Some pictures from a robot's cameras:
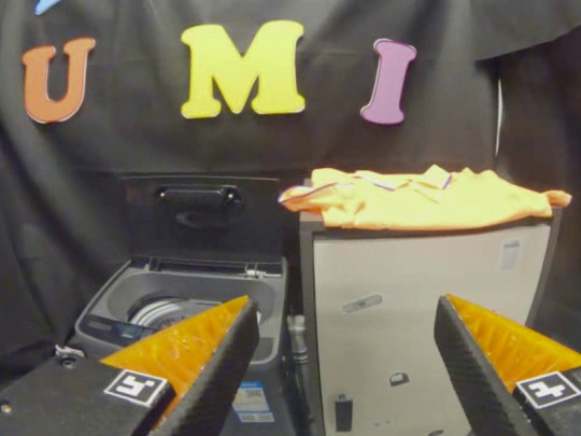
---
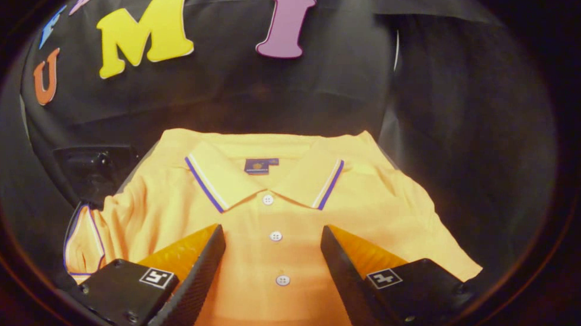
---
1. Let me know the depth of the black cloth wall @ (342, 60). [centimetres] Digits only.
50.4
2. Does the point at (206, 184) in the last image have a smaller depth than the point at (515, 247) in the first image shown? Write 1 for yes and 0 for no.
1
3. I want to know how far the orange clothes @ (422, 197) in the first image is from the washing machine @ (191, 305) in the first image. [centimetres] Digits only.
56.5
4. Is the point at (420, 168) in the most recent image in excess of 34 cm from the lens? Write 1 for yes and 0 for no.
1
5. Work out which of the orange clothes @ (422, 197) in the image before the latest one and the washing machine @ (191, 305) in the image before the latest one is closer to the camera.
orange clothes
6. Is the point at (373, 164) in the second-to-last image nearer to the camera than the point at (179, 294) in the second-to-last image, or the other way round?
point at (179, 294) in the second-to-last image
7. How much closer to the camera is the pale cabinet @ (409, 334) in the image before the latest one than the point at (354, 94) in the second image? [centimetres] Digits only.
9.8
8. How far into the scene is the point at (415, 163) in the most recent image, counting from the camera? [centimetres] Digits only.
48.7
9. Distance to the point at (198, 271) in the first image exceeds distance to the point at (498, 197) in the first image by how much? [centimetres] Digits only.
31.1
